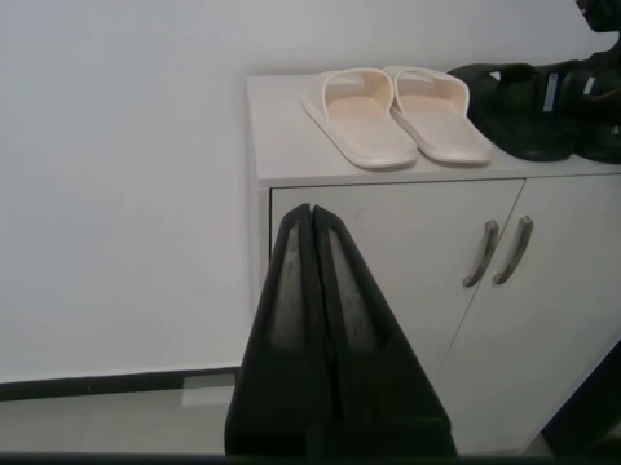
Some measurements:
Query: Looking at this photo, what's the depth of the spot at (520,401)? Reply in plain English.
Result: The estimated depth of the spot at (520,401) from the camera is 0.627 metres.
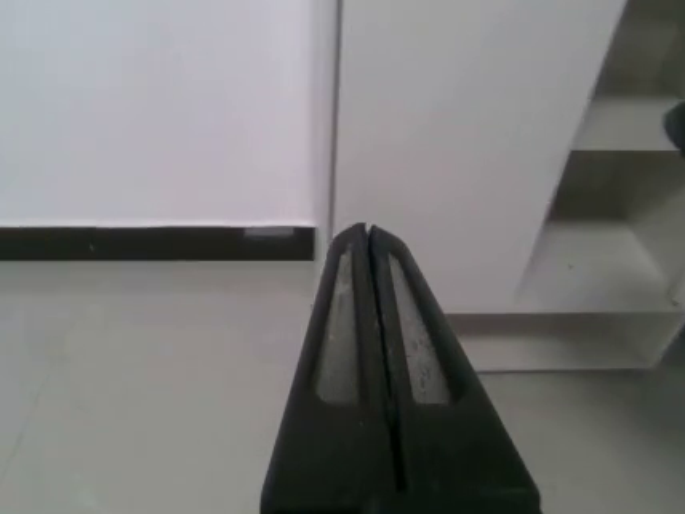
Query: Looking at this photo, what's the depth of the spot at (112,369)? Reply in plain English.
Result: The estimated depth of the spot at (112,369) from the camera is 0.643 metres.
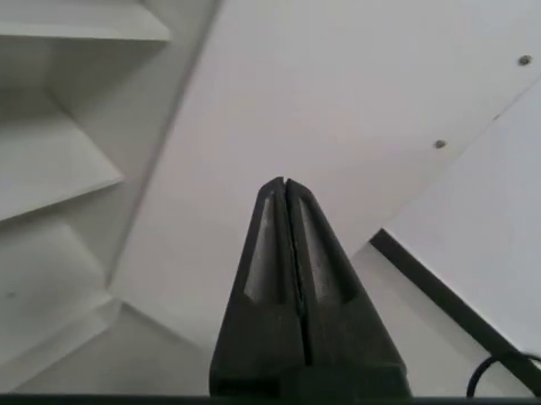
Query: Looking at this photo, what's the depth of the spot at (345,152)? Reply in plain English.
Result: The estimated depth of the spot at (345,152) from the camera is 0.250 metres.
